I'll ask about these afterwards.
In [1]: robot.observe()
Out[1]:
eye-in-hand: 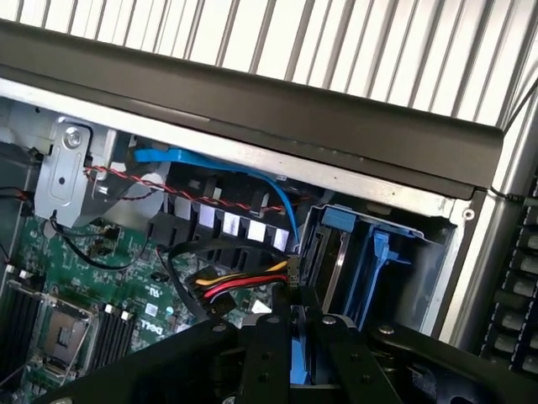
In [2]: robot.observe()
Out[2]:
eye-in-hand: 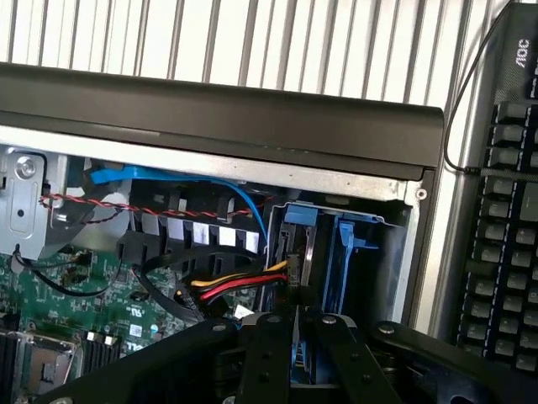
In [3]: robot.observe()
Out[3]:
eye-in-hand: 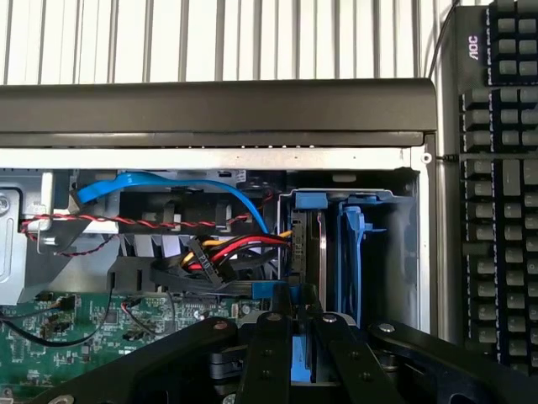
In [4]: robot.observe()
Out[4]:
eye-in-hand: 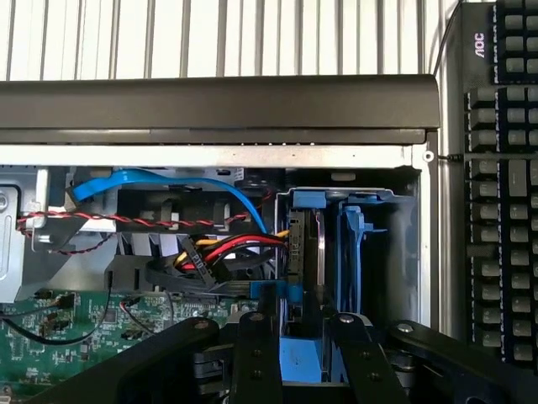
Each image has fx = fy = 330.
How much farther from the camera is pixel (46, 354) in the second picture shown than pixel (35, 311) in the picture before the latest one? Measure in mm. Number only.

61

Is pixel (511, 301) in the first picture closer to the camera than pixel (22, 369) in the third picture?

yes

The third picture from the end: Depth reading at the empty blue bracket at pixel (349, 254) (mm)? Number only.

192

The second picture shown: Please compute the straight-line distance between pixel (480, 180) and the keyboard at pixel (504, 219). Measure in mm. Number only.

39

